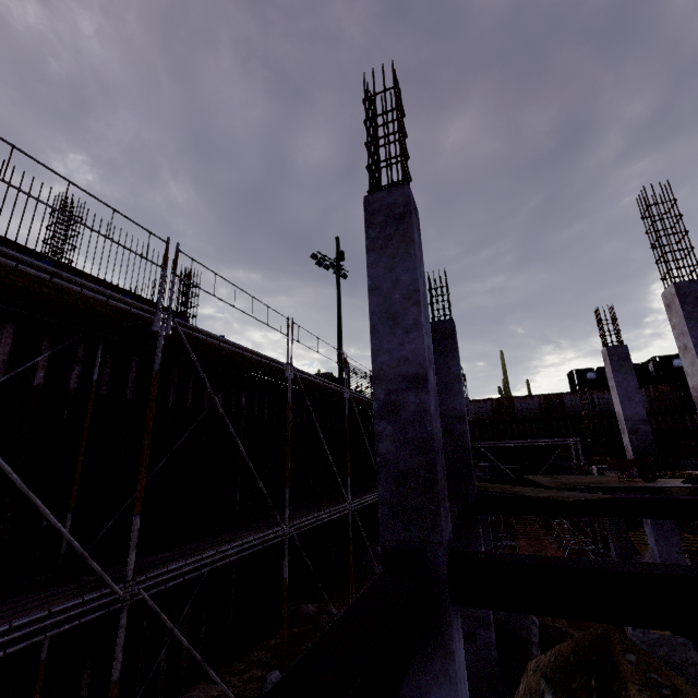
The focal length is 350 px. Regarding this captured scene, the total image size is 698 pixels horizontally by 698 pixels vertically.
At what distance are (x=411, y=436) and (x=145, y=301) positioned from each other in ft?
42.6

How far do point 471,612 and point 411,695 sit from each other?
513cm

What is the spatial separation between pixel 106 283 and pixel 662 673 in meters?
15.2

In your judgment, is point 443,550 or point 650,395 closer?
point 443,550

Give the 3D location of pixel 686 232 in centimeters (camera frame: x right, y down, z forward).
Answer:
(717, -247, 741)

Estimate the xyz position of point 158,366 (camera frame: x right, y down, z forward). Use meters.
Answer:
(-3.04, 0.29, 5.57)

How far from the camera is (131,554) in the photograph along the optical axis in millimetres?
4785

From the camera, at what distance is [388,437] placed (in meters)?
3.60

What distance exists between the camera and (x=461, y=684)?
304 centimetres

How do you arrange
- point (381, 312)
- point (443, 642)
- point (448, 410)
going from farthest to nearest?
point (448, 410) > point (381, 312) > point (443, 642)

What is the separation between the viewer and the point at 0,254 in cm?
409

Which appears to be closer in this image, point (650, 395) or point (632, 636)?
point (632, 636)

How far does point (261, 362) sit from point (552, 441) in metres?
13.6

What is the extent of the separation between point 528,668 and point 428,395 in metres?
5.13

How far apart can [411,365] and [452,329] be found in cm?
539

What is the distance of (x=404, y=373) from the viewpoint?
371 cm

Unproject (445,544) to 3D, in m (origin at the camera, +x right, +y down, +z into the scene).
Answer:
(0.89, 1.81, 3.23)

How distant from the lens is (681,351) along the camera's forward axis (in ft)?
23.9

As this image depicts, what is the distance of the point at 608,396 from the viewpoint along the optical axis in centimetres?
2969

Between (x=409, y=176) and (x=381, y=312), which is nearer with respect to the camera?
(x=381, y=312)

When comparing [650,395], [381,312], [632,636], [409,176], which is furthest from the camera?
[650,395]

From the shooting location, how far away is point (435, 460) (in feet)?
11.1

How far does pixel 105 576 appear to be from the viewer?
4.39m
